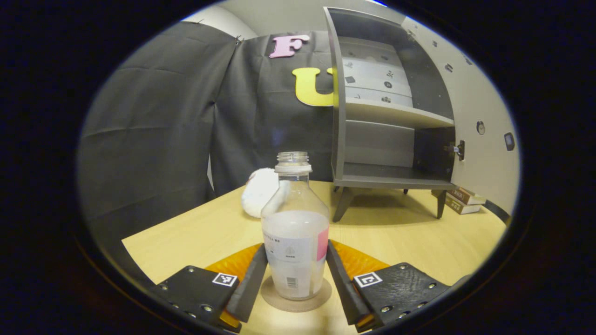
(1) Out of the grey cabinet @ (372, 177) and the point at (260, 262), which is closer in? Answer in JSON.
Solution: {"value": "point at (260, 262)"}
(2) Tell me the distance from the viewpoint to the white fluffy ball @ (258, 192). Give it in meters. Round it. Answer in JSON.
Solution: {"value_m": 0.37}
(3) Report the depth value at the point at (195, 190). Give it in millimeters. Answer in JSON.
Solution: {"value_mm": 743}
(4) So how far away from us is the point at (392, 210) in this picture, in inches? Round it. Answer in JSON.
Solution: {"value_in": 16}
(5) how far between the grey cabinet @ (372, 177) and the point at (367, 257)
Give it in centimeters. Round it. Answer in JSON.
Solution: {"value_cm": 29}
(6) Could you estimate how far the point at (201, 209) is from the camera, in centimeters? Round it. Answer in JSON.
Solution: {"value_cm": 40}
